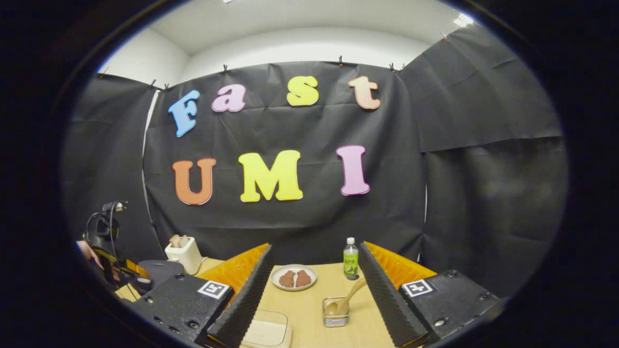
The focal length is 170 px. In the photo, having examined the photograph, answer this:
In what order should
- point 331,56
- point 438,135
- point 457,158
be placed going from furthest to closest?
1. point 331,56
2. point 438,135
3. point 457,158

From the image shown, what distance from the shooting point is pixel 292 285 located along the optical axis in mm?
549

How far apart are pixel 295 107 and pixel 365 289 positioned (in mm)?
1103

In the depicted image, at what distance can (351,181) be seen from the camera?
0.925m

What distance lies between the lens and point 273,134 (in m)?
0.930

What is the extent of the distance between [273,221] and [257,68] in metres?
1.139

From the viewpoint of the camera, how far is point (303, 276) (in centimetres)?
61.7

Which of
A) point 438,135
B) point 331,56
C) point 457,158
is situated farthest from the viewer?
point 331,56

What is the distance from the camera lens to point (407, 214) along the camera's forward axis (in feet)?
2.907

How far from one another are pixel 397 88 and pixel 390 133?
438 millimetres

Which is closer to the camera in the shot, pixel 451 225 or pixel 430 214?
pixel 451 225

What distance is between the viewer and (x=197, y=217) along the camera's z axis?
80.7cm

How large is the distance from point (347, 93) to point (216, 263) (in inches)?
54.90

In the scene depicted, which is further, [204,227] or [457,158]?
[204,227]

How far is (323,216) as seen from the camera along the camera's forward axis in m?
0.898

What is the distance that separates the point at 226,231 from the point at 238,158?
0.480 metres

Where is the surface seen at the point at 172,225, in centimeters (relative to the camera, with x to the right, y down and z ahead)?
(-83.2, 33.7, 72.7)

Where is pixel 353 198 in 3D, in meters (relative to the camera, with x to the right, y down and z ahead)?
(0.242, 0.153, 0.916)

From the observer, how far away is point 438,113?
2.379ft

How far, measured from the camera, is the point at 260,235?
0.872 meters

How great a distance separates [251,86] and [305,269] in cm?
122.3

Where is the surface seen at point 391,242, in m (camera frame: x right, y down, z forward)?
(0.497, 0.465, 0.870)
